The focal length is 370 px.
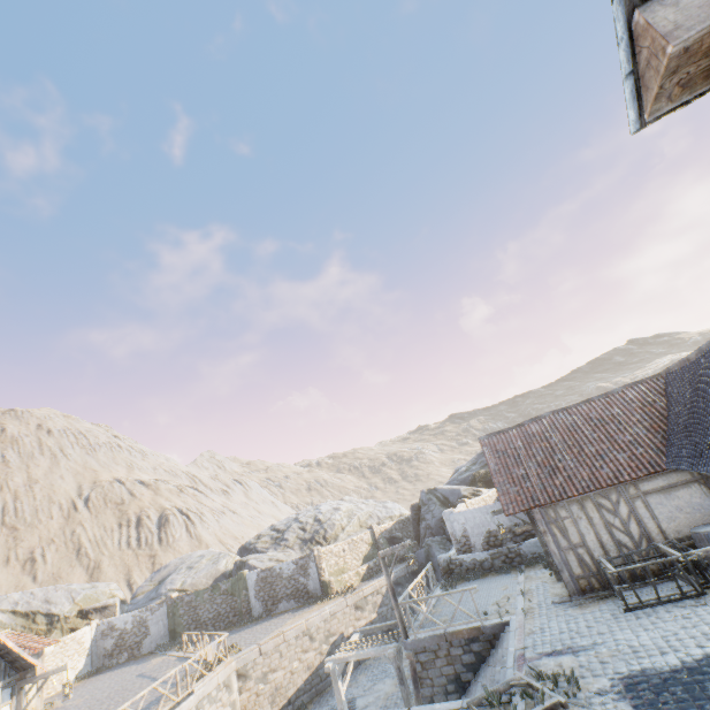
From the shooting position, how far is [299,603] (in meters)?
26.2

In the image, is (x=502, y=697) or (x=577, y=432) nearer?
(x=502, y=697)

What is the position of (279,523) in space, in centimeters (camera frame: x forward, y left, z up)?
(4081, 842, -1850)

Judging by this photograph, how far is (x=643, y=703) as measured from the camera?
6981 mm

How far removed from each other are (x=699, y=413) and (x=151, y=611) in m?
35.9

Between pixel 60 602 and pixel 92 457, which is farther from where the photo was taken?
pixel 92 457

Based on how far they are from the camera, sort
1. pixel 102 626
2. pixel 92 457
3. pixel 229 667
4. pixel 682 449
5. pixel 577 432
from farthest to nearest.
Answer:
pixel 92 457
pixel 102 626
pixel 229 667
pixel 577 432
pixel 682 449

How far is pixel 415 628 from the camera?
47.6 feet

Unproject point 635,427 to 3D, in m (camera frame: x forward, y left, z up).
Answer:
(13.95, -10.51, -2.69)

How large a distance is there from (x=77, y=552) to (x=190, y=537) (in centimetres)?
1409

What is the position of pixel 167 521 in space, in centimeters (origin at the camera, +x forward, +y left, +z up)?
(5714, 2918, -2581)

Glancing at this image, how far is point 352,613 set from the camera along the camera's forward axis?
2316 cm

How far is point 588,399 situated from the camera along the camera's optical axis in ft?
52.6

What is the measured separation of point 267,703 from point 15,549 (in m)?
51.9

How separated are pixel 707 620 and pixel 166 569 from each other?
4006 centimetres

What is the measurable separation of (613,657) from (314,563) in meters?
21.7

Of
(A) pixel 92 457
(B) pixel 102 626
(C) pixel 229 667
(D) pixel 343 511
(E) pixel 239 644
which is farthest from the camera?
(A) pixel 92 457

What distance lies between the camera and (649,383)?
15150 millimetres

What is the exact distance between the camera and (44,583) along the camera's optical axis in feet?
146

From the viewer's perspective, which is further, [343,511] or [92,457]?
[92,457]

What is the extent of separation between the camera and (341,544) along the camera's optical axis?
28666 mm

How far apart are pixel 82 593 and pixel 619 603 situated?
38.8m

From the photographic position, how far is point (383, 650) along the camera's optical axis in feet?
46.5
